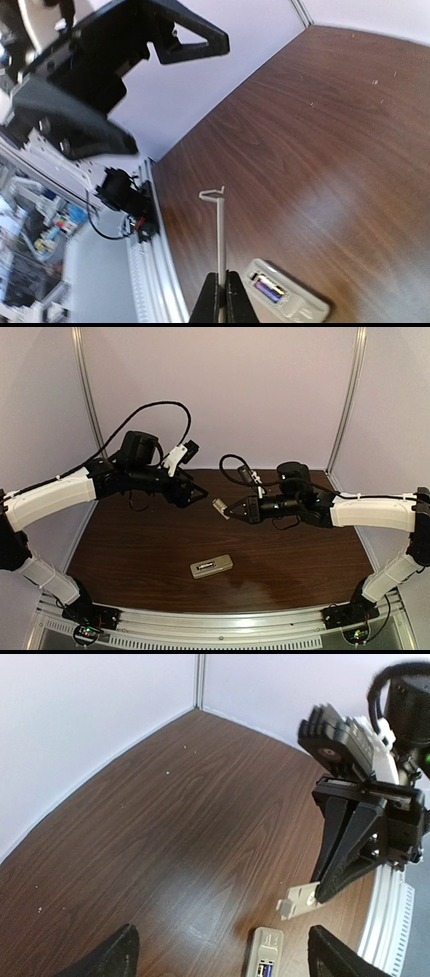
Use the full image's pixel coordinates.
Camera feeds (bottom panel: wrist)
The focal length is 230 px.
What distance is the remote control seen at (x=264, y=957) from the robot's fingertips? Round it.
about 26 centimetres

